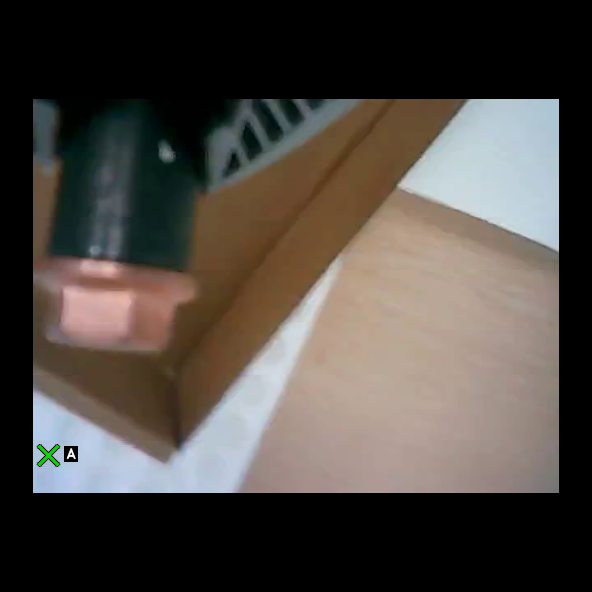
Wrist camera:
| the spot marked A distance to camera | 245 mm |
